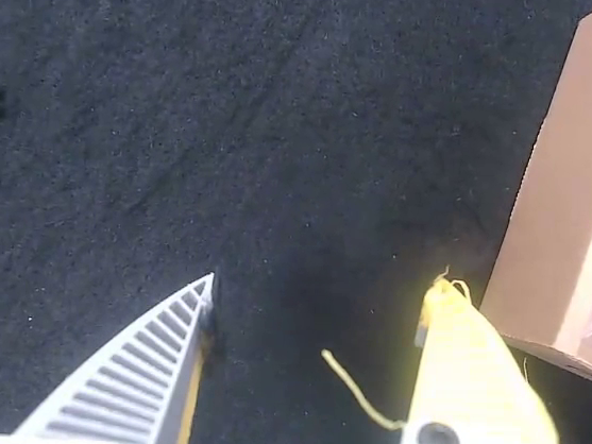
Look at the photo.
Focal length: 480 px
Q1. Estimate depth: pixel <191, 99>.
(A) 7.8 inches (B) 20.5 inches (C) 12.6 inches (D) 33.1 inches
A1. (A) 7.8 inches

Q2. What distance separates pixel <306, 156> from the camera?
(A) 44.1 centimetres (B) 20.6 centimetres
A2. (B) 20.6 centimetres

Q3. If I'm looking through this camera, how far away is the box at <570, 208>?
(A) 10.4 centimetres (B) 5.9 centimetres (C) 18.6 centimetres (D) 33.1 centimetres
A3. (C) 18.6 centimetres

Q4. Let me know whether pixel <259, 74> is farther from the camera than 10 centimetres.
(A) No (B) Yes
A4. (B) Yes

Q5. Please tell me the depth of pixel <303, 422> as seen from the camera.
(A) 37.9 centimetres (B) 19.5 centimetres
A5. (B) 19.5 centimetres

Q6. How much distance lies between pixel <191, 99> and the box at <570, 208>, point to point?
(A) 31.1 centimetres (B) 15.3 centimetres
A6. (B) 15.3 centimetres

